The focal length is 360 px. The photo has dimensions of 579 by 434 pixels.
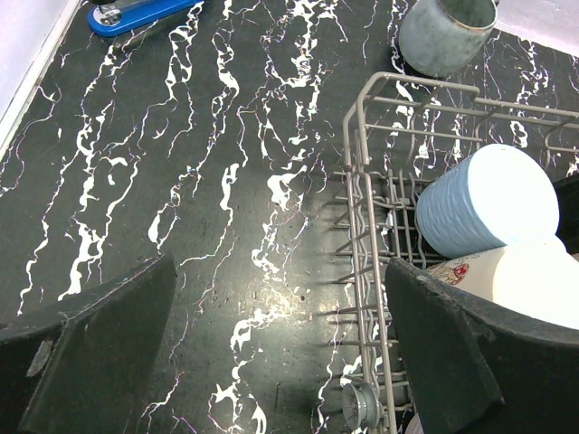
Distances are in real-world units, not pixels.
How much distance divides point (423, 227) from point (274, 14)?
319 mm

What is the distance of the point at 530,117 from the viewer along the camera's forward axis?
0.485 metres

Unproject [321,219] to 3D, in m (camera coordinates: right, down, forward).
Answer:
(0.040, 0.000, 0.370)

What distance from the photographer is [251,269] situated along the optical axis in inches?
13.33

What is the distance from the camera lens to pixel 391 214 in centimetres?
38.7

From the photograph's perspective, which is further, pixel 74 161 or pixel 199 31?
pixel 199 31

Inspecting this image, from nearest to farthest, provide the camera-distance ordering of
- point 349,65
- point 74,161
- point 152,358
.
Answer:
1. point 152,358
2. point 74,161
3. point 349,65

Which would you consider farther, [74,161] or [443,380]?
[74,161]

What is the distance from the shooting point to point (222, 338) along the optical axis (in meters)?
0.314

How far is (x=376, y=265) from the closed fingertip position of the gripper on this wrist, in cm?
13.4

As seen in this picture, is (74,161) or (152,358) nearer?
(152,358)

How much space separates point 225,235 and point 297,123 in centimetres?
15.3

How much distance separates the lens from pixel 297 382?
31.6 cm

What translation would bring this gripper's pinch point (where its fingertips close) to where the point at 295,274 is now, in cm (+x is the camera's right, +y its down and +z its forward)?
(1.4, 3.5, 19.7)

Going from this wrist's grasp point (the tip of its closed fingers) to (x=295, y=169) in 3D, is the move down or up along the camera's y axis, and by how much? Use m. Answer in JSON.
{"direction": "up", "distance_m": 0.072}

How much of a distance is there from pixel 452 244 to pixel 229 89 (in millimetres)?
286

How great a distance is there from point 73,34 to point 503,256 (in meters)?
0.461

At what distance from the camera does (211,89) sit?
1.276ft

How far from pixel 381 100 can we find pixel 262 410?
1.081 feet

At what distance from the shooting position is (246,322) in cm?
32.3

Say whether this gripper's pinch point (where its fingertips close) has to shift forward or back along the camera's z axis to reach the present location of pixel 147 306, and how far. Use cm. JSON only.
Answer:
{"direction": "back", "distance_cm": 3.0}

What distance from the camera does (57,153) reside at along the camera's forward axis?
0.333 m

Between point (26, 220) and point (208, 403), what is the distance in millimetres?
225

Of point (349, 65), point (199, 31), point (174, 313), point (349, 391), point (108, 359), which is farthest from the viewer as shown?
point (349, 65)

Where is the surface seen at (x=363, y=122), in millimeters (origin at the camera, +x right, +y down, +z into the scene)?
(68, -82, 299)

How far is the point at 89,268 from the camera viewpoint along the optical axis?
0.308 m

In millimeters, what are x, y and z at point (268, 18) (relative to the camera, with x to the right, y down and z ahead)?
(-18, -250, 438)
